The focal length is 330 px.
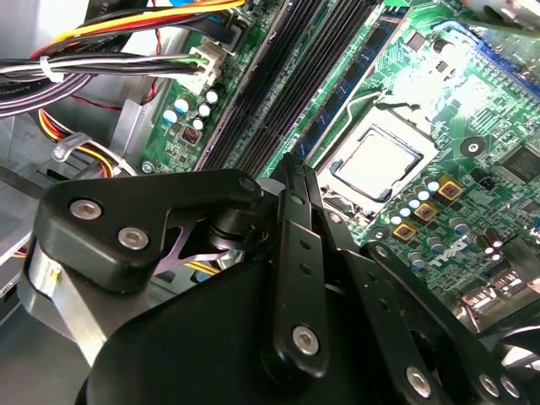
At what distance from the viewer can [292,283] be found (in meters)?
0.076

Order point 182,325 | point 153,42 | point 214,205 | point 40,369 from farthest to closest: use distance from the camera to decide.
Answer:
1. point 40,369
2. point 153,42
3. point 214,205
4. point 182,325

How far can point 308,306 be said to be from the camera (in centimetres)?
7.2

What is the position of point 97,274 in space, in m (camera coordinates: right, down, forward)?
(-0.035, 0.015, 0.069)

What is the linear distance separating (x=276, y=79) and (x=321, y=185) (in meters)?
0.067

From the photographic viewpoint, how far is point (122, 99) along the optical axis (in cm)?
20.4

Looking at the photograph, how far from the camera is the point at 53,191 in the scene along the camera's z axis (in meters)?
0.073

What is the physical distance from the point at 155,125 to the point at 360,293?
0.159 metres

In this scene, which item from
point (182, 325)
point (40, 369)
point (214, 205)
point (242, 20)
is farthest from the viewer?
point (40, 369)

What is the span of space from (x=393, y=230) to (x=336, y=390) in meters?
0.161

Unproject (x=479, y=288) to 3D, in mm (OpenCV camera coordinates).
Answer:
(146, 61, 229)

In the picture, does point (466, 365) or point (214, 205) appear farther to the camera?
point (214, 205)

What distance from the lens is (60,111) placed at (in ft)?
0.696

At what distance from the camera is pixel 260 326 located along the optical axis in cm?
6.9

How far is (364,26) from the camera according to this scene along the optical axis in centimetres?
15.4

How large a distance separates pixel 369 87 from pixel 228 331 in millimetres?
145

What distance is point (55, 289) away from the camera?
2.88 inches

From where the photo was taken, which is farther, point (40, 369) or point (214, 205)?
point (40, 369)

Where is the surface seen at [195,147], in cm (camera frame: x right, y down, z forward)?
(-4.3, -3.1, 19.6)

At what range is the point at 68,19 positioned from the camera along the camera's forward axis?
0.186 metres

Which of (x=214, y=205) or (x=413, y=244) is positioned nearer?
(x=214, y=205)

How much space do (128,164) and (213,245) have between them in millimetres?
128

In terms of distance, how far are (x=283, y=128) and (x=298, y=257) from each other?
11.2 centimetres
